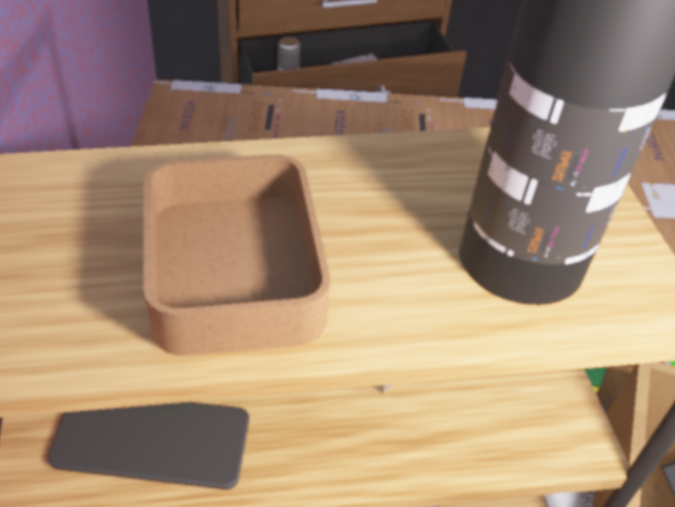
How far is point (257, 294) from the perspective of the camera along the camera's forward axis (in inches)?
20.01

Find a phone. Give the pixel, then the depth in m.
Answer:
(155, 443), 0.613 m

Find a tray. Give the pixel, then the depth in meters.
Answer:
(233, 256), 0.532 meters

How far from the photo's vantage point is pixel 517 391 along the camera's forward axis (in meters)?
0.688

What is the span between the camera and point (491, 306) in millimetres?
519

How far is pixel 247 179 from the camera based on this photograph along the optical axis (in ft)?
1.847

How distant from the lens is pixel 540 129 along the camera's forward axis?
434 millimetres

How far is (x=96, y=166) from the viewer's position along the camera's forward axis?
23.51 inches

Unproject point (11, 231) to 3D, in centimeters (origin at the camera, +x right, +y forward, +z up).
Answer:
(-23.6, 53.9, 1.6)

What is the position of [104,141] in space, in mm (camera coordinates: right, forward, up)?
(-330, 1067, 159)

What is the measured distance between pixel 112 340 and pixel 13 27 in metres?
0.418

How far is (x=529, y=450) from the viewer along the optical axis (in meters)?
0.645

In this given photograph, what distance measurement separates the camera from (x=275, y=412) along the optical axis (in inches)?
25.69
